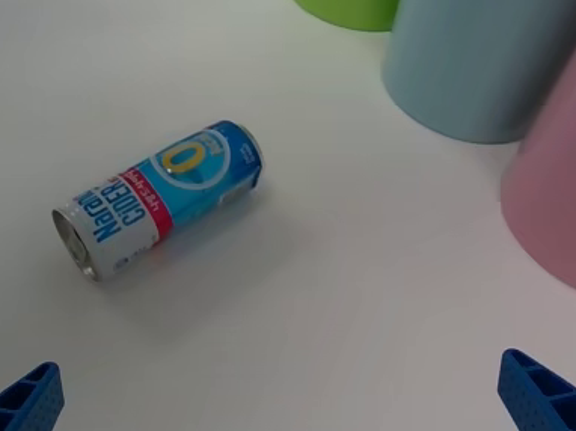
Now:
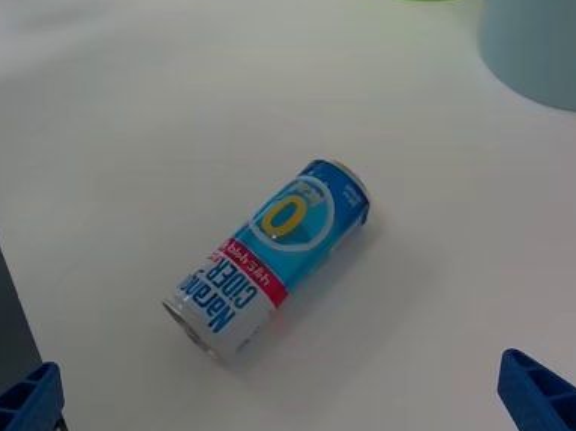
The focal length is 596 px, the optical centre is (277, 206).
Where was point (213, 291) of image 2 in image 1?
[104, 205]
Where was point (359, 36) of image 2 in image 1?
[281, 43]
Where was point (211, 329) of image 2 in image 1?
[95, 237]
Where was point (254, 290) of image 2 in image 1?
[142, 212]
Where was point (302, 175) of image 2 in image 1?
[207, 129]
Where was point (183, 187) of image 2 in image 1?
[92, 131]
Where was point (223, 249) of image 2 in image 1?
[122, 174]
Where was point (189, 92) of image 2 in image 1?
[116, 54]
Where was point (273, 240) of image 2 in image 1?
[169, 174]
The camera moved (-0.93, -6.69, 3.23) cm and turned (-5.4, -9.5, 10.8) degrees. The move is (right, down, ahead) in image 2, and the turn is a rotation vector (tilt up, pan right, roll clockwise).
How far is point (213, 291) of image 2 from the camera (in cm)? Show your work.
Match in image 1: (104, 205)
Lens distortion: small
Corrected for the turn = (104, 205) rotated by (5.4, 9.5, -10.8) degrees = (204, 172)
Shift in y = 172 - 291 = -119 px
Pixels from centre = 172 - 206 = -34 px
Depth = (focal length * move down - pixels from centre * move ahead) / shift = (596 * (-6.69) - (-34) * 3.23) / (-119) = (-3987.24 - (-109.82)) / (-119) = -3877.42 / (-119) = 32.6 cm
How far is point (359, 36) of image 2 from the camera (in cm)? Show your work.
Match in image 1: (281, 43)
Lens distortion: small
Corrected for the turn = (281, 43) rotated by (5.4, 9.5, -10.8) degrees = (344, -28)
Shift in y = -28 - 36 = -64 px
Pixels from centre = -28 - 206 = -234 px
Depth = (focal length * move down - pixels from centre * move ahead) / shift = (596 * (-6.69) - (-234) * 3.23) / (-64) = (-3987.24 - (-755.82)) / (-64) = -3231.42 / (-64) = 50.5 cm
